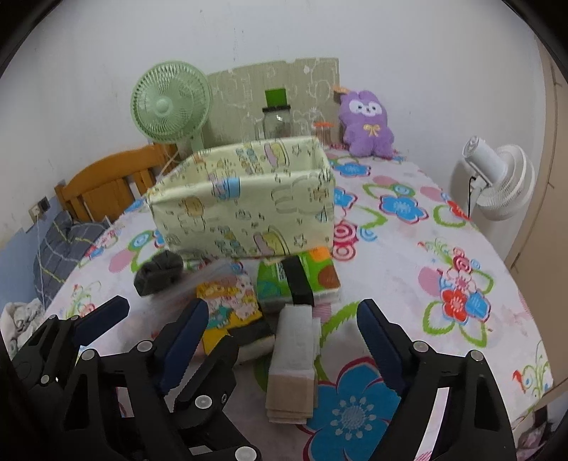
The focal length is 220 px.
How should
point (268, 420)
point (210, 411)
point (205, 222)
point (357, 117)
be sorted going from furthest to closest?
point (357, 117) → point (205, 222) → point (268, 420) → point (210, 411)

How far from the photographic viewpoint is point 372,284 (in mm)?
196

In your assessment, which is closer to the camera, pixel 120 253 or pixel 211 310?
pixel 211 310

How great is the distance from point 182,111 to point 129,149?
45.4 centimetres

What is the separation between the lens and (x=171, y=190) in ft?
0.627

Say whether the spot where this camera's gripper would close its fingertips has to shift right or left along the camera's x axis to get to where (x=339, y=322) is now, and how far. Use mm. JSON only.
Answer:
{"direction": "right", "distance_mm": 47}

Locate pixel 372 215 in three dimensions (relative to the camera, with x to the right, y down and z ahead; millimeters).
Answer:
(126, -39, 286)

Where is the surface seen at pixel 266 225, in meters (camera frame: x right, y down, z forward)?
(-0.016, -0.017, 0.213)

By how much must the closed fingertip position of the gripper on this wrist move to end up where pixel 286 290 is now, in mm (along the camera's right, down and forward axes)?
(3, 3, 50)

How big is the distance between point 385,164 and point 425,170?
0.325 metres

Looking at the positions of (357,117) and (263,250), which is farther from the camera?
(357,117)

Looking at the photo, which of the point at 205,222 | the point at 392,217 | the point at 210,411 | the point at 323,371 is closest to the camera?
the point at 210,411

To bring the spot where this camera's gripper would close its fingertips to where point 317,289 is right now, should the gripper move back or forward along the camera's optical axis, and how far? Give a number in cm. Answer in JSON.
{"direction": "forward", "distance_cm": 4.9}

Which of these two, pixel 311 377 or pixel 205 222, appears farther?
pixel 205 222

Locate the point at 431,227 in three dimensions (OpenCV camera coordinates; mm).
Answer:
(205, -21, 249)

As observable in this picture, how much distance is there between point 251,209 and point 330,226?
78mm

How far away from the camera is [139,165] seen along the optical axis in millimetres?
660

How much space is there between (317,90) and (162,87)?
1.382ft

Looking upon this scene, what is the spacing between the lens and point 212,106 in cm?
56.6

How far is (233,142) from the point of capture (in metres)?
0.642

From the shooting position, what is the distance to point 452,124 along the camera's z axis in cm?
49.4

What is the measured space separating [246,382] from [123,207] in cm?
98.3

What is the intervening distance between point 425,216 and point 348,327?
217 millimetres

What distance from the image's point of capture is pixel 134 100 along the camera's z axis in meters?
0.353

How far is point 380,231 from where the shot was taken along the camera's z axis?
25.7 centimetres

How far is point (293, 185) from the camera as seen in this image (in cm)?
18.3

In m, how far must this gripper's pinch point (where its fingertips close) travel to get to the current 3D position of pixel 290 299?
0.048
